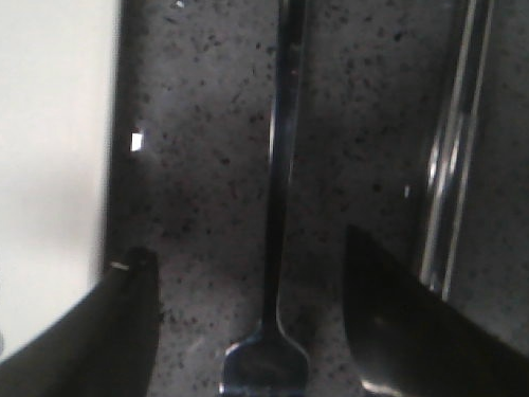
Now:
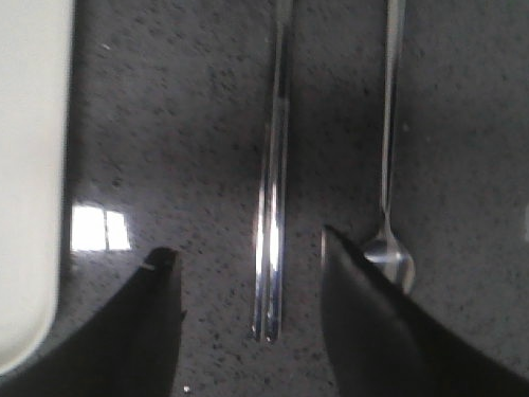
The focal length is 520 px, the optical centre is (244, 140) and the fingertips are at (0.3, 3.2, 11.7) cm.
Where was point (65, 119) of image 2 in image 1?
[108, 126]
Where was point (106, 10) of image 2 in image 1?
out of view
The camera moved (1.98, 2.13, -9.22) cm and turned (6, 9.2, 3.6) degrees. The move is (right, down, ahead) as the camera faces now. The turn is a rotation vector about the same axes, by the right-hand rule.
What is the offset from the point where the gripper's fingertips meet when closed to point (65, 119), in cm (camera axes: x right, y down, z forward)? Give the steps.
Same point in image 1: (108, 126)
Lens distortion: small
With the camera's turn undone = (108, 126) rotated by (-6, -9.2, -3.6) degrees = (14, 193)
Shift in y = 193 - 119 = 74 px
Pixels from centre = 193 - 140 = 53 px
Depth = (focal length * move down - pixels from centre * move ahead) / shift = (520 * 2.13 - 53 * (-9.22)) / 74 = (1107.6 - (-488.66)) / 74 = 1596.26 / 74 = 21.6 cm
Right of the camera = (x - centre x) * depth / focal length = (65 - 244) * 21.6 / 520 = -7.4 cm
Down from the camera = (y - centre y) * depth / focal length = (119 - 140) * 21.6 / 520 = -0.9 cm
From the fingertips = (right, down, depth) - fingertips = (-7.4, -0.9, 21.6) - (0.3, 3.2, 11.7) = (-7.7, -4.1, 9.9) cm
Between the fingers? no
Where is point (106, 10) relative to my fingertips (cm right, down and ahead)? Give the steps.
Same point in image 1: out of view, so can't triangulate
Depth by eye ≈ 22.8 cm
Right of the camera = (x - centre x) * depth / focal length = (106 - 244) * 22.8 / 520 = -6.1 cm
Down from the camera = (y - centre y) * depth / focal length = (10 - 140) * 22.8 / 520 = -5.7 cm
From the fingertips = (right, down, depth) - fingertips = (-6.1, -5.7, 22.8) - (0.3, 3.2, 11.7) = (-6.4, -8.9, 11.1) cm
Between the fingers? no
